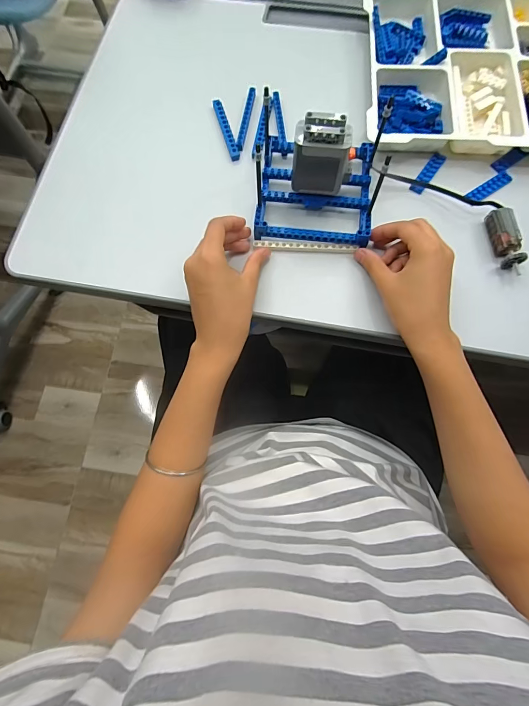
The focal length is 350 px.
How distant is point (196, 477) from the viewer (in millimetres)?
366

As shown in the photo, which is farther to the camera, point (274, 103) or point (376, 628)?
point (274, 103)

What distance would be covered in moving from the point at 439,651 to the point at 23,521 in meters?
1.054

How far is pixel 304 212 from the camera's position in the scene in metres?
0.420

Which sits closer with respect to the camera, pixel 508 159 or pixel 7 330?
pixel 508 159

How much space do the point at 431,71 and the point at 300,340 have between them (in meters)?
0.399

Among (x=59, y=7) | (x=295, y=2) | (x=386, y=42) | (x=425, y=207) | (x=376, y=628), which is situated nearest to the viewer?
(x=376, y=628)

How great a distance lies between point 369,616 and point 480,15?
0.702 metres

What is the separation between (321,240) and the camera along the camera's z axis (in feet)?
1.298

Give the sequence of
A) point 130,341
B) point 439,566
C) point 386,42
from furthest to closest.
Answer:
point 130,341, point 386,42, point 439,566

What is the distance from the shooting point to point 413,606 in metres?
0.214

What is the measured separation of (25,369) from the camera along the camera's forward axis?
102.2cm

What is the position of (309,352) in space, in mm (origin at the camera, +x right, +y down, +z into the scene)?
(79, 0, 618)

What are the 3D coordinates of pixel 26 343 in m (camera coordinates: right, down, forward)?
(-0.700, -0.028, 1.036)

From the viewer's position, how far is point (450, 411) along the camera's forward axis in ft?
1.103

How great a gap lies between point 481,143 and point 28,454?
115.5cm

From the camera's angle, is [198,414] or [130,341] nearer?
[198,414]

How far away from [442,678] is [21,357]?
46.33 inches

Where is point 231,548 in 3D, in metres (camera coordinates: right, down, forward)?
(-0.023, 0.134, 0.240)

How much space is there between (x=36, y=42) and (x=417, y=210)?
1.734 meters

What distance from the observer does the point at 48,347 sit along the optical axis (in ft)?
3.386

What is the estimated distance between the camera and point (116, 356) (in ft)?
3.305

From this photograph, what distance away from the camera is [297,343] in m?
0.619
